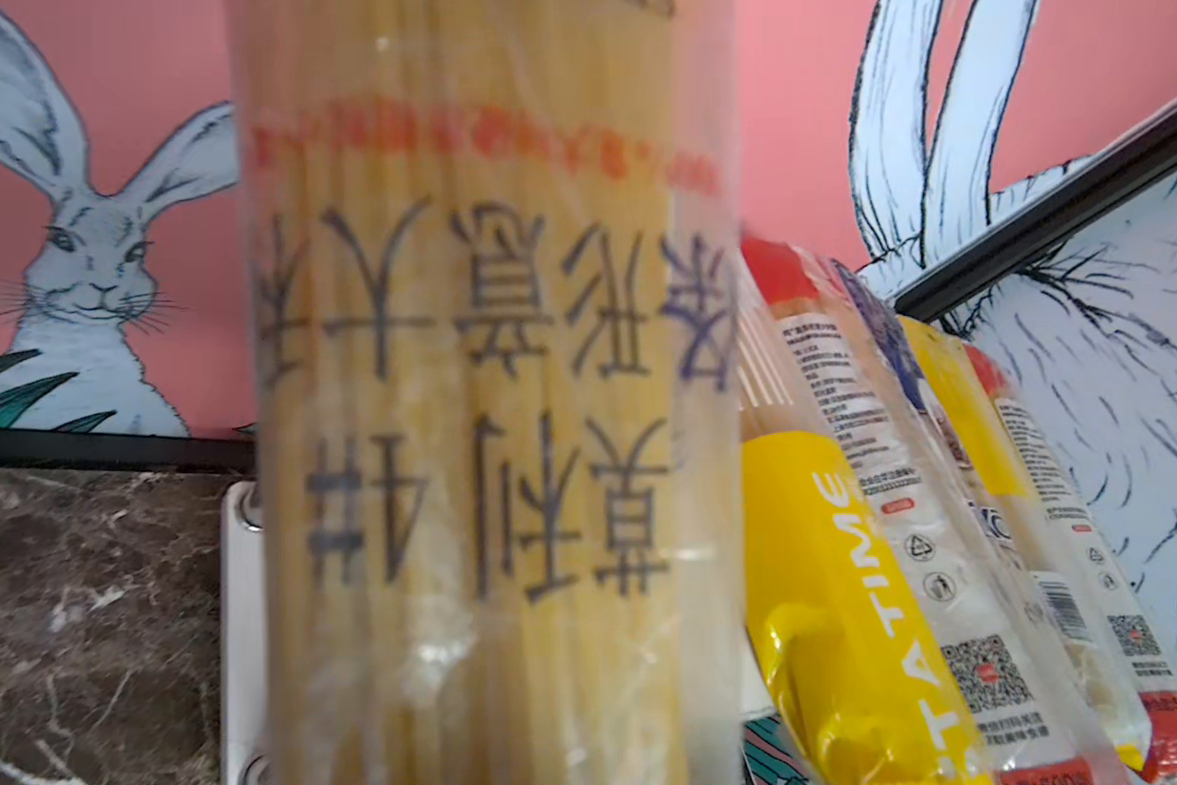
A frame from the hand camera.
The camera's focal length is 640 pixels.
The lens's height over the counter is 48 cm.
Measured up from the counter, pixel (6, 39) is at 26 cm.
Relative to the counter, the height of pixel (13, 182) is 19 cm.
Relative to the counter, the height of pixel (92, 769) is 0 cm.
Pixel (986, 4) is 49 cm above the counter.
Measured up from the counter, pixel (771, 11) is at 43 cm.
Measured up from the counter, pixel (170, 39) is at 28 cm.
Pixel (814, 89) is 41 cm above the counter.
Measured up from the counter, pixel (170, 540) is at 0 cm.
